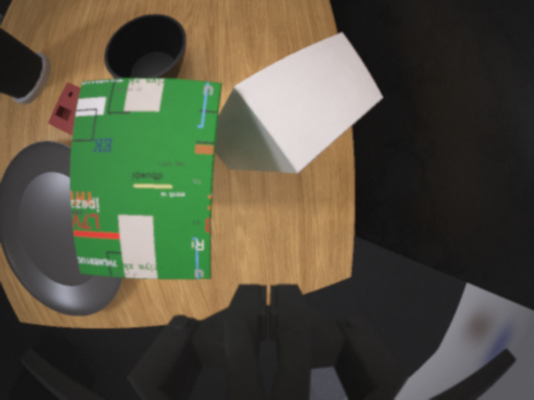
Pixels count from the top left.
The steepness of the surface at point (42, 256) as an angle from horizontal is 0°.
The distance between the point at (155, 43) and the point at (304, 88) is 26.4 centimetres.
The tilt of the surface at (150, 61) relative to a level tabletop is 0°.
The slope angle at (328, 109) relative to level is 0°.
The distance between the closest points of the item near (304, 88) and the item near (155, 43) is 8.6 centimetres.
